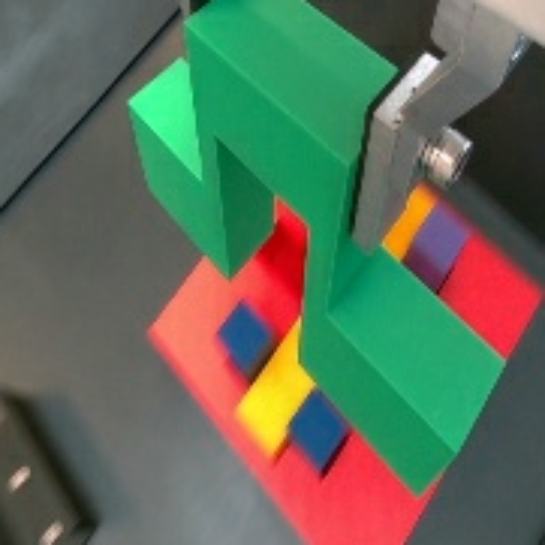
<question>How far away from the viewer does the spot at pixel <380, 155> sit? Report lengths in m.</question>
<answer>Approximately 0.107 m.</answer>
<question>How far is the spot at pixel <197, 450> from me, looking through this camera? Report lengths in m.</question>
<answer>Approximately 0.425 m.</answer>
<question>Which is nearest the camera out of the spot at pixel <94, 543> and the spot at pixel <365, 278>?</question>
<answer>The spot at pixel <365, 278>.</answer>
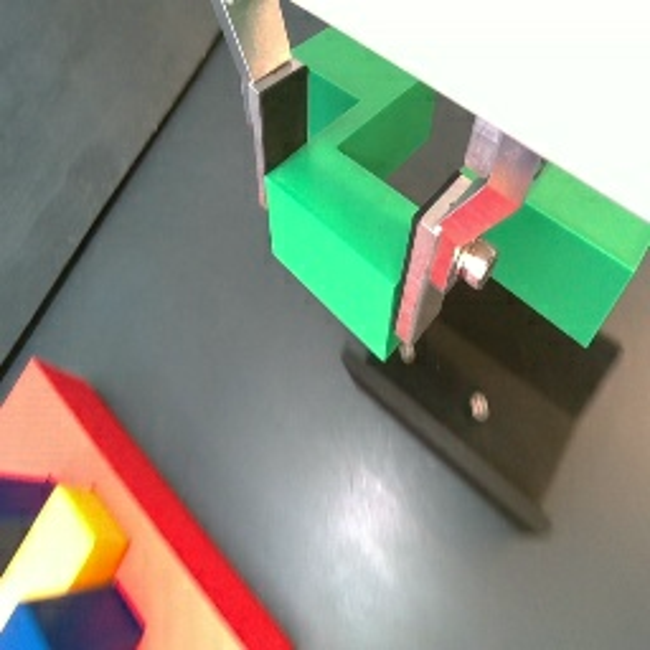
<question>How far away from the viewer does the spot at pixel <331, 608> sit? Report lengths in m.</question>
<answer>Approximately 0.239 m.</answer>
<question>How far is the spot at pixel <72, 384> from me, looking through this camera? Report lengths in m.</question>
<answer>Approximately 0.296 m.</answer>
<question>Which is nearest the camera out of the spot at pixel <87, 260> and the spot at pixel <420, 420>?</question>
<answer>The spot at pixel <420, 420>.</answer>
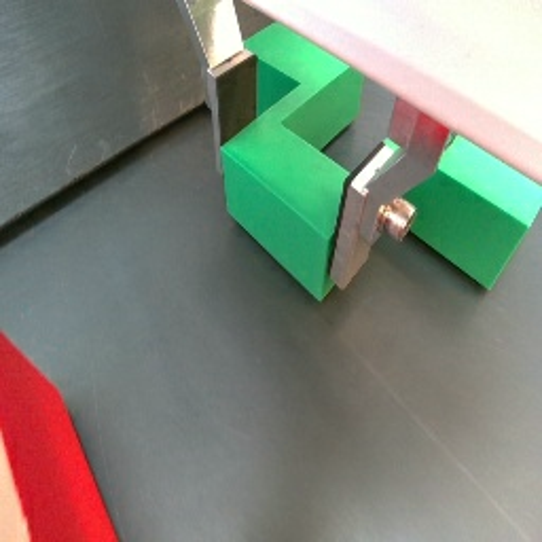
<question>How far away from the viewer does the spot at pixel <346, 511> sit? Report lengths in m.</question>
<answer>Approximately 0.108 m.</answer>
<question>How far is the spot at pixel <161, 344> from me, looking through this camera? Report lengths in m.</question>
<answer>Approximately 0.140 m.</answer>
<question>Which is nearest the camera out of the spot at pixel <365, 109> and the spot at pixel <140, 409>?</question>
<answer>The spot at pixel <140, 409>.</answer>
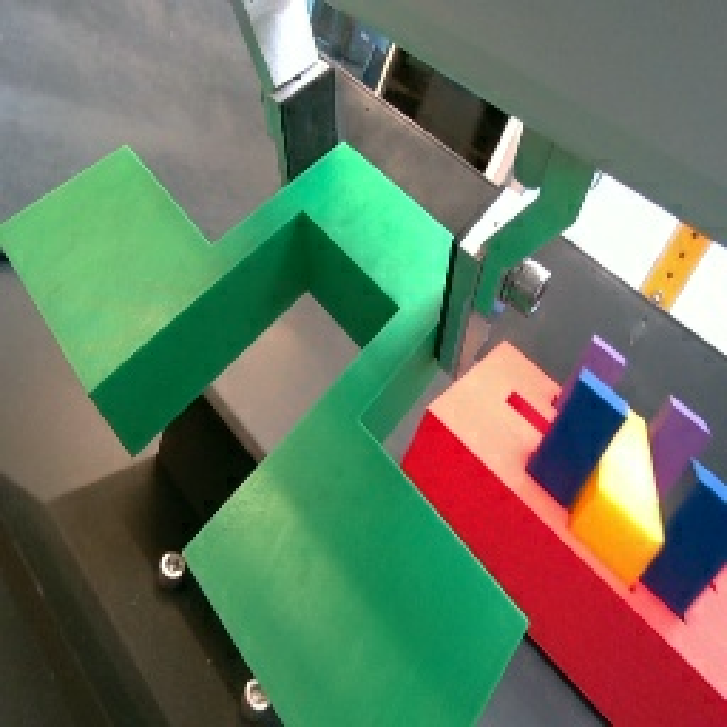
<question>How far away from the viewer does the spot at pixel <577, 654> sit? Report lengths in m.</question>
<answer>Approximately 0.246 m.</answer>
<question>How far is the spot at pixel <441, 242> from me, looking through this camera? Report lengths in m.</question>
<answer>Approximately 0.138 m.</answer>
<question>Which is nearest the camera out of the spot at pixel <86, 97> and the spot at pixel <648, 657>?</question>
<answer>The spot at pixel <648, 657>.</answer>
